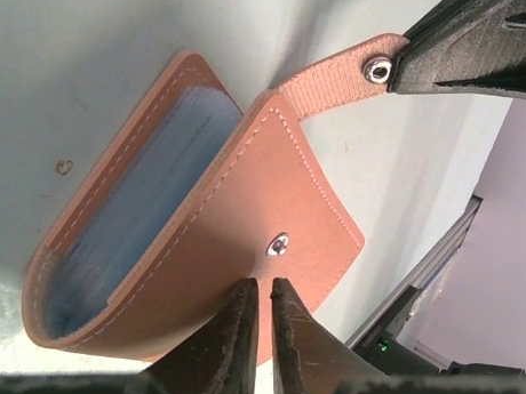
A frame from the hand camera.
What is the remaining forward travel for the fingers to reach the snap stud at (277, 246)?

0.6 cm

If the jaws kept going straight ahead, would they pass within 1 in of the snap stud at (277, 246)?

yes

